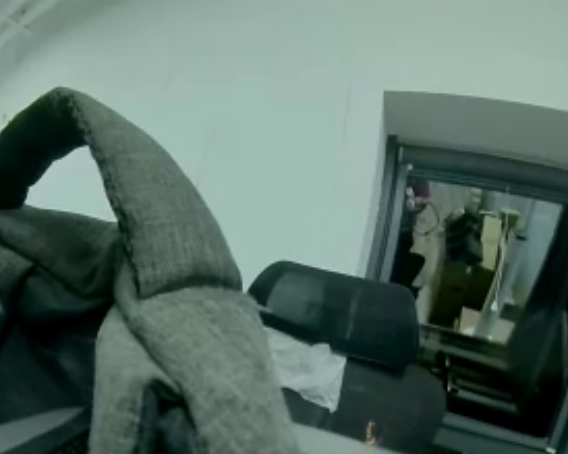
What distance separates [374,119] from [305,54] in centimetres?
39.6

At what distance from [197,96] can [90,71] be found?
1.09m

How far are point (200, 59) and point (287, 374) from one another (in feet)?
4.51

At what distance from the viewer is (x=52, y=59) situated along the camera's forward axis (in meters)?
2.06

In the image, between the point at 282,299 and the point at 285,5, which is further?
the point at 285,5

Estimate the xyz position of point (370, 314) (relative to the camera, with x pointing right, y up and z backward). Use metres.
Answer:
(0.195, -0.187, -0.712)

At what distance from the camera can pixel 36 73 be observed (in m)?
2.13

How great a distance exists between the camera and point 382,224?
1.20m

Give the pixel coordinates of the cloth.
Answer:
(168, 444)

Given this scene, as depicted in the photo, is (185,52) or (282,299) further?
(185,52)

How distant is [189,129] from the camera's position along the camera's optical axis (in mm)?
1266

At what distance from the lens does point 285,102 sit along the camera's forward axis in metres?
1.15

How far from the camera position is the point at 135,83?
1.50m

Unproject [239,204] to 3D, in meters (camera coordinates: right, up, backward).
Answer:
(-0.148, 0.079, -1.082)

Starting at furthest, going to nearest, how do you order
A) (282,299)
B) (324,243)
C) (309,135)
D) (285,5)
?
(285,5) > (309,135) > (324,243) > (282,299)

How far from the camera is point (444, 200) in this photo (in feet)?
4.09

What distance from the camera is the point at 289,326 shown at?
28.77 inches

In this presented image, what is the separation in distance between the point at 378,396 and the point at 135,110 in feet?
5.09
